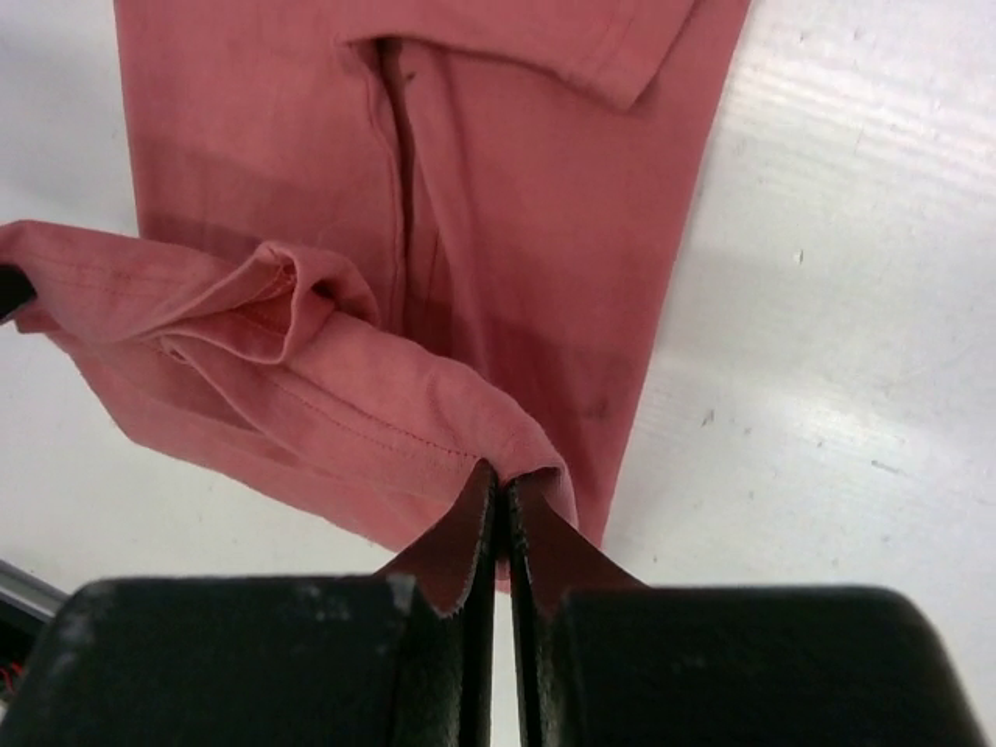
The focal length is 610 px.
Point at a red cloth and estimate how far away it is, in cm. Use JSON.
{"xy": [464, 185], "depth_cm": 21.7}
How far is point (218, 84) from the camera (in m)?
0.23
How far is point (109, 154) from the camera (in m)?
0.27
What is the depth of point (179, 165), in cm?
25.2
